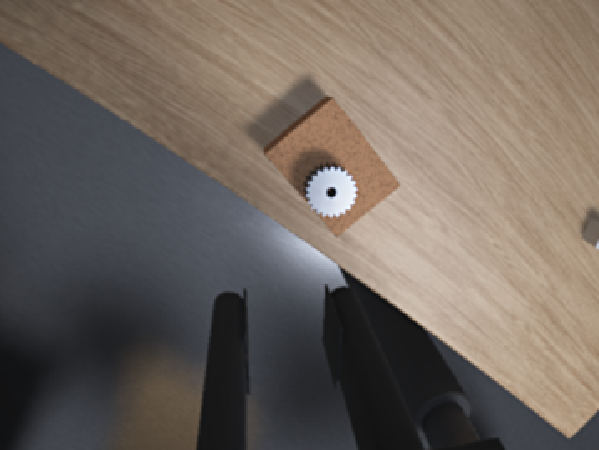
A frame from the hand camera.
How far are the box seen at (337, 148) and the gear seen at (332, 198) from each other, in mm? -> In the real scene, the box seen at (337, 148) and the gear seen at (332, 198) are separated by 47 millimeters, point to point.
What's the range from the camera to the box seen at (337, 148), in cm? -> The box seen at (337, 148) lies at roughly 38.4 centimeters from the camera.
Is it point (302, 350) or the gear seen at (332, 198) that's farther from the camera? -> Between point (302, 350) and the gear seen at (332, 198), the more distant from the lens is point (302, 350).
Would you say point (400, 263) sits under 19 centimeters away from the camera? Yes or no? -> No
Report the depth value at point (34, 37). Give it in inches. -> The range from the camera to point (34, 37) is 13.7 inches.
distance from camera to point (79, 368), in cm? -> Point (79, 368) appears at a camera distance of 115.6 centimeters.
